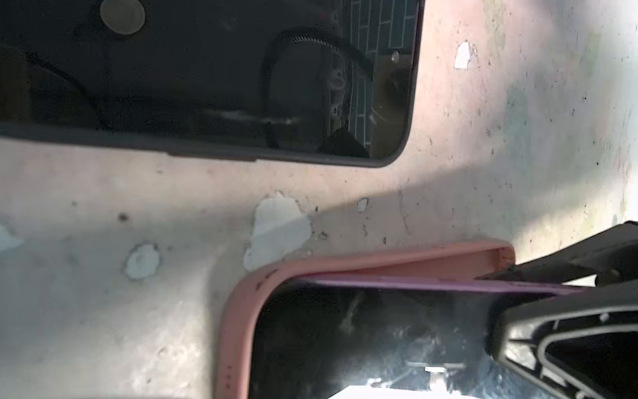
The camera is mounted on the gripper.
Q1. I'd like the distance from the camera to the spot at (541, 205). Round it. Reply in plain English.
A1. The spot at (541, 205) sits about 23 cm away.

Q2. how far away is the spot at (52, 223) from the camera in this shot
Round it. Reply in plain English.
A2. Approximately 8 cm.

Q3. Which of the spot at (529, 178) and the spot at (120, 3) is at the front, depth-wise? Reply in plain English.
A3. The nearer one is the spot at (120, 3).

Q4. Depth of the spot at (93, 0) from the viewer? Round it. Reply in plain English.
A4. About 7 cm from the camera.

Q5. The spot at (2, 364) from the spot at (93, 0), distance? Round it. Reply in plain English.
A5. Around 6 cm.

